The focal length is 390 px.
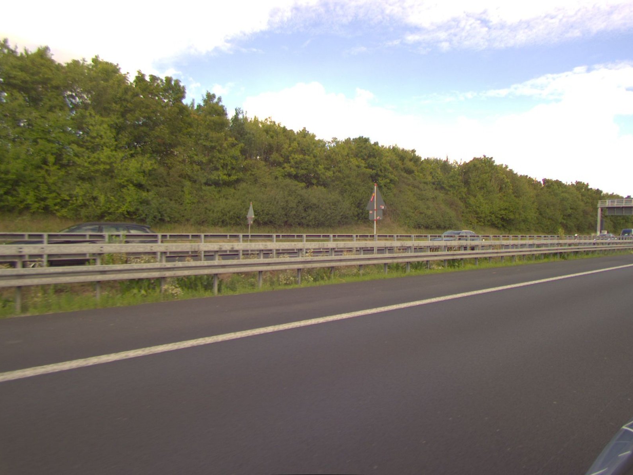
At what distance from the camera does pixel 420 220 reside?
1949 inches

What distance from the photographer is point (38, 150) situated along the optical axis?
84.7ft

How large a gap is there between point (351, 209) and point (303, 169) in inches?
266

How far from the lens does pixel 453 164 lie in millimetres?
64401

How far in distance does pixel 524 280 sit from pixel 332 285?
632cm

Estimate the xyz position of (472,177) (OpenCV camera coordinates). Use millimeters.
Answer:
(26701, -9819, 66910)

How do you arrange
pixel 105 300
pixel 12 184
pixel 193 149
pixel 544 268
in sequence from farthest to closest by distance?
pixel 193 149 > pixel 12 184 > pixel 544 268 > pixel 105 300

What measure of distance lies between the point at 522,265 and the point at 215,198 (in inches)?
959

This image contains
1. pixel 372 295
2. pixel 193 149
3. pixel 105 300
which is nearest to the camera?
pixel 105 300

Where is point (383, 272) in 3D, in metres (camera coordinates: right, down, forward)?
(2.28, 1.16, 13.38)

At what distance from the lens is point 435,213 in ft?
170

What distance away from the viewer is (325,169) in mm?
43976

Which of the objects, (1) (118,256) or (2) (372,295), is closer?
(2) (372,295)

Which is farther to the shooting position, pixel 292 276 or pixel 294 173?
pixel 294 173

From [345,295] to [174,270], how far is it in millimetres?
3939

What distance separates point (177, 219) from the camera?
30.5m

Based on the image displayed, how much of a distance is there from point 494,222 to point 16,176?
6438cm

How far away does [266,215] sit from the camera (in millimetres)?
34733

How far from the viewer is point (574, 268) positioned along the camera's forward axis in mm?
16583

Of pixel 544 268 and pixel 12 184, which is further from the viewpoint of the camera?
pixel 12 184

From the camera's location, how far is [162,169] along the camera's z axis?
30.8 meters

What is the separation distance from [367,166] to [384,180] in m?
2.83

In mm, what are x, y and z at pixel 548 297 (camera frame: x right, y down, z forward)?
(5388, 1344, 9102)
